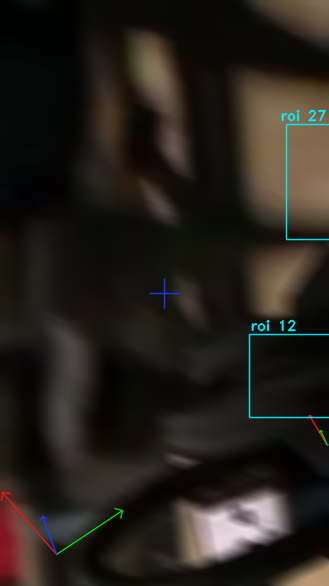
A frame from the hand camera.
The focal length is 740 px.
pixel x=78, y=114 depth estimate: 187 mm
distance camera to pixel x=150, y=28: 182 mm
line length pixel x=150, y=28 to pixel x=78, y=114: 26 mm
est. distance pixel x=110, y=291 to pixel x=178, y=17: 64 mm
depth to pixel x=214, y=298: 668 mm
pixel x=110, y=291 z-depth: 184 mm
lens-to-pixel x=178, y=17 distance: 180 mm
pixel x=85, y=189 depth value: 187 mm
